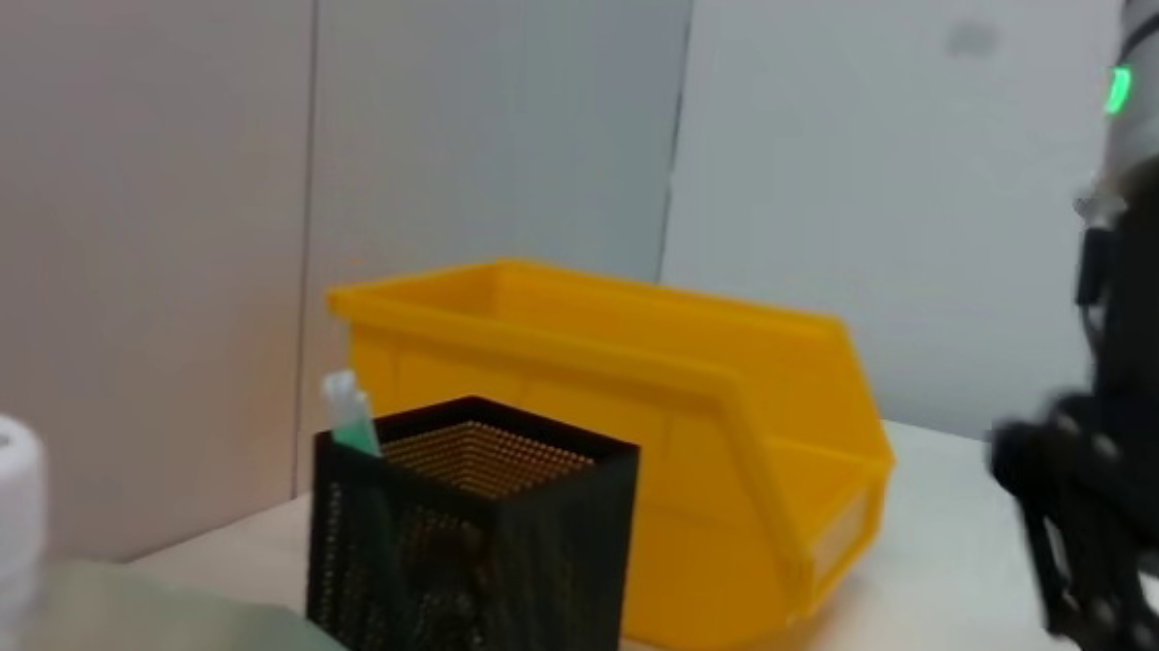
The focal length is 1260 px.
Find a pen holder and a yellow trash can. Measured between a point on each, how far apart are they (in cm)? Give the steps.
Pen holder: pixel (470, 548), depth: about 34.4 cm
Yellow trash can: pixel (744, 406), depth: about 45.6 cm
Offset in the image plane: about 9.4 cm
Depth offset = 45.6 - 34.4 = 11.2 cm
Straight-line distance = sqrt(offset in the image plane^2 + depth offset^2) = sqrt(9.4^2 + 11.2^2) = 14.6 cm
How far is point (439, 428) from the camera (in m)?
0.418
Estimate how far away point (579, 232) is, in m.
0.837
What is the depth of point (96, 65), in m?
0.476
